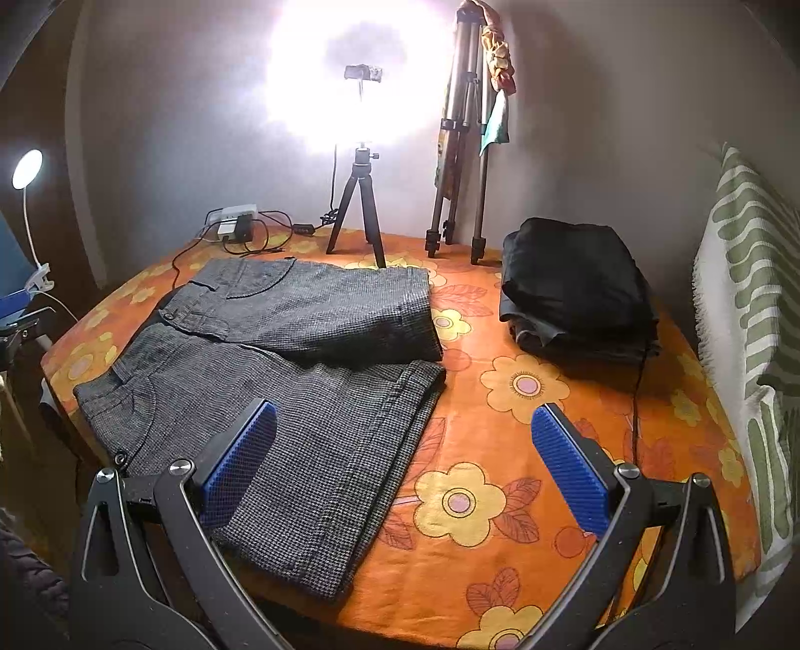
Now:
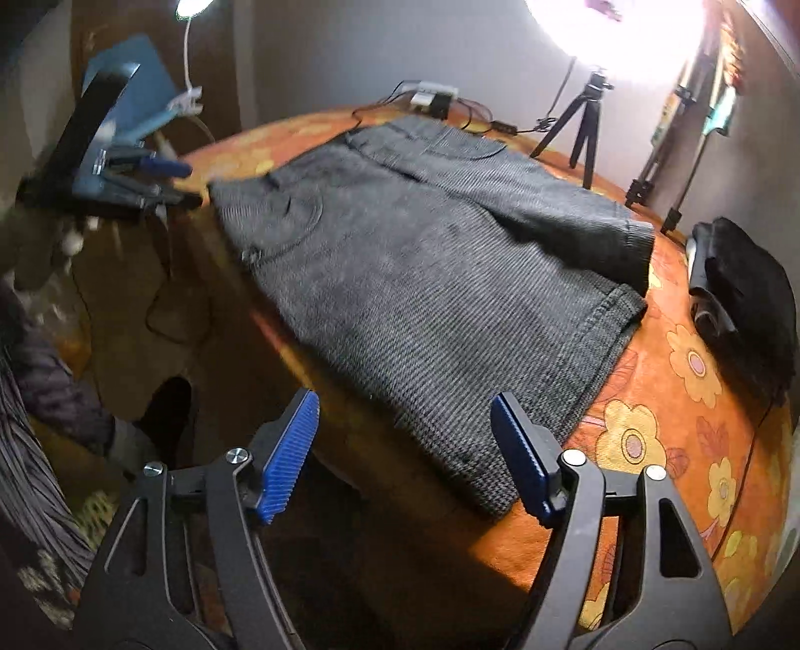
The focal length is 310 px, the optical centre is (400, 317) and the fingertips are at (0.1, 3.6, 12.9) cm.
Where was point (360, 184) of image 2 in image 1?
[177, 361]
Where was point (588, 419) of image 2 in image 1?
[399, 501]
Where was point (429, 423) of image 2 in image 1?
[259, 551]
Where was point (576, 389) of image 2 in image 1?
[372, 486]
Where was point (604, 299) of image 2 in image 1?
[393, 388]
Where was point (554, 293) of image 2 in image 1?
[341, 406]
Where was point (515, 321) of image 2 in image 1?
[307, 450]
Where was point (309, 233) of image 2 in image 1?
[152, 424]
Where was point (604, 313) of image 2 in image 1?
[394, 402]
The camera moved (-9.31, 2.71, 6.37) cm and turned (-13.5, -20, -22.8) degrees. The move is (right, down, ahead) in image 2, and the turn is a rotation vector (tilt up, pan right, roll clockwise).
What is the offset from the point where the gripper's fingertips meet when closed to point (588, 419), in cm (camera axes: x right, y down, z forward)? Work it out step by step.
Match in image 1: (399, 501)
Lens distortion: too large to triangulate
Depth ≈ 16.7 cm
Right of the camera ≈ 12.3 cm
Down from the camera ≈ 6.7 cm
Offset = (right, down, depth) - fingertips = (12.3, 6.7, 16.7) - (0.1, 3.6, 12.9) = (12.2, 3.1, 3.8) cm
If I closed now, would that point be between the fingertips? no
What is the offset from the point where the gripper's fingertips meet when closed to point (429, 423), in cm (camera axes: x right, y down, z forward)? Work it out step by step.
Match in image 1: (259, 551)
Lens distortion: too large to triangulate
Depth ≈ 14.9 cm
Right of the camera ≈ 1.5 cm
Down from the camera ≈ 5.3 cm
Offset = (right, down, depth) - fingertips = (1.5, 5.3, 14.9) - (0.1, 3.6, 12.9) = (1.4, 1.7, 2.0) cm
If I closed now, would that point be between the fingertips? no
